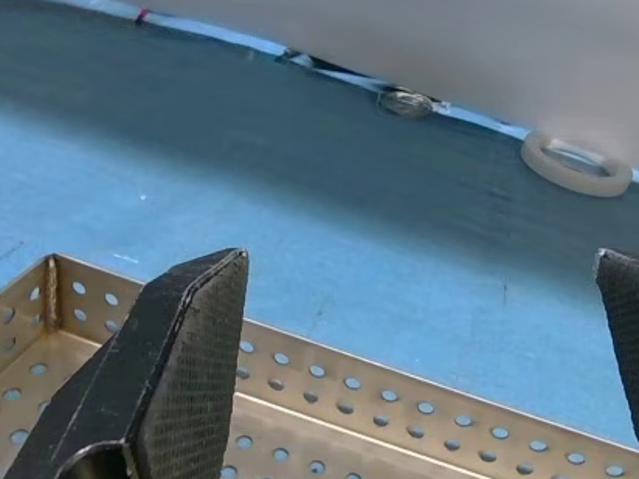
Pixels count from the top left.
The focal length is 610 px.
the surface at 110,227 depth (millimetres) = 349
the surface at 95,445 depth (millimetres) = 60
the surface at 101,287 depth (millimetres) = 257
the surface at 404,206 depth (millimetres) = 429
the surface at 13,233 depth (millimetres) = 328
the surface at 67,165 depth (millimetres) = 394
